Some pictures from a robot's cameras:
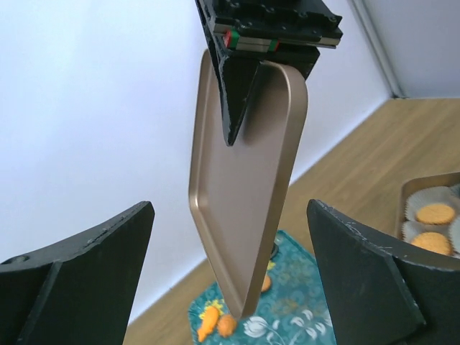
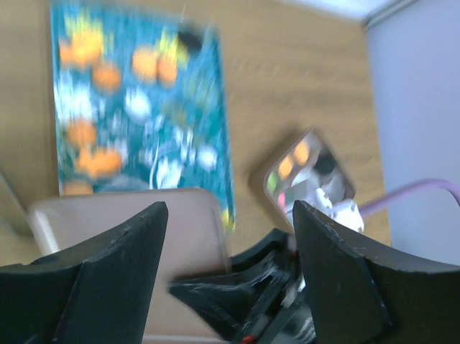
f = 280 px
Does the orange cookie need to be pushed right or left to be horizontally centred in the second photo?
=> Right.
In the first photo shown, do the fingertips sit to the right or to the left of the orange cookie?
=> Left.
